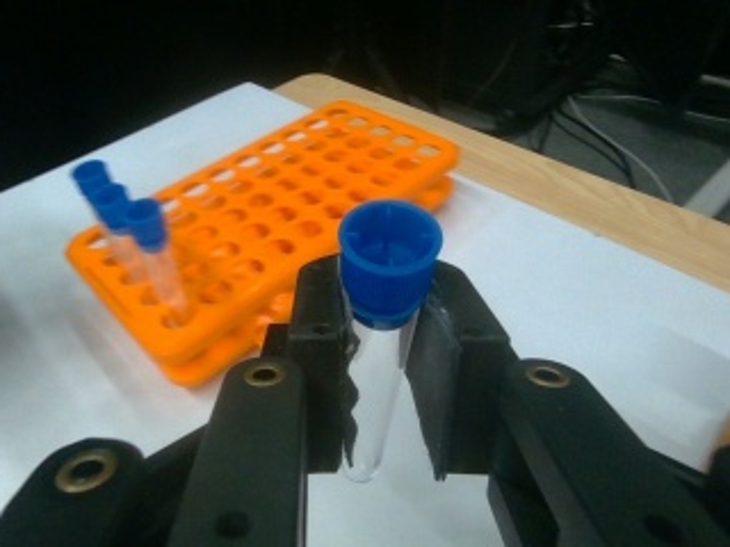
Of right or left, which half of the picture lacks the blue-capped tube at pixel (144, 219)?
Answer: right
To bring the blue cap at pixel (391, 233) into the middle of the view after focusing on the blue-capped tube, should I tell the operator to pan left or right?
Answer: right
If someone said the blue cap at pixel (391, 233) is farther from the camera than the blue-capped tube, would they be wrong or right?
Answer: wrong
